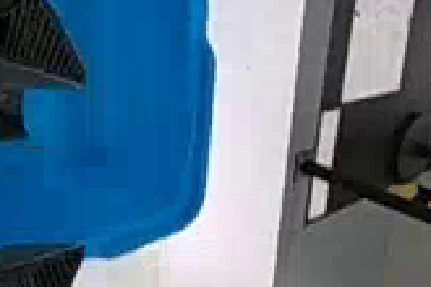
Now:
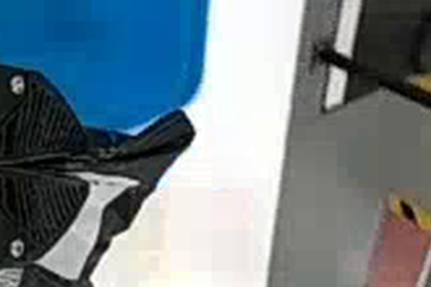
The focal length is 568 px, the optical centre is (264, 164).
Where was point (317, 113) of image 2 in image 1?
[301, 223]
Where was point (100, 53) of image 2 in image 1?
[108, 176]
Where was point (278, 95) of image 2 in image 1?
[268, 209]
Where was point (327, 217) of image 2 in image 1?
out of view
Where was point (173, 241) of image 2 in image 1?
out of view
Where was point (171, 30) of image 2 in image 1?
[174, 155]
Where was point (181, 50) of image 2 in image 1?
[184, 173]
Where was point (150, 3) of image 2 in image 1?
[156, 132]
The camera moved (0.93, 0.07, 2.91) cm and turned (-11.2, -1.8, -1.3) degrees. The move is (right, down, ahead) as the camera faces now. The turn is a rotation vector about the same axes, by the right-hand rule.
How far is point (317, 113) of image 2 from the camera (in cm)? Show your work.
Same point in image 1: (301, 223)
Lens distortion: small
Without the rotation = (301, 223) rotated by (11.2, 1.8, 1.3) degrees = (319, 113)
Shift in x = 319 − 317 = 2 px, too small to triangulate
Depth ≈ 204.6 cm
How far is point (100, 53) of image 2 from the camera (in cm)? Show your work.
Same point in image 1: (108, 176)
Lens distortion: small
Without the rotation = (108, 176) rotated by (11.2, 1.8, 1.3) degrees = (126, 61)
Shift in x = 126 − 100 = 26 px
Pixels from centre = 126 − 264 = -138 px
Depth = (focal length × move right − pixels from centre × move ahead) / shift = (568 × 0.93 − (-138) × 2.91) / 26 = (528.24 − (-401.58)) / 26 = 929.82 / 26 = 35.8 cm
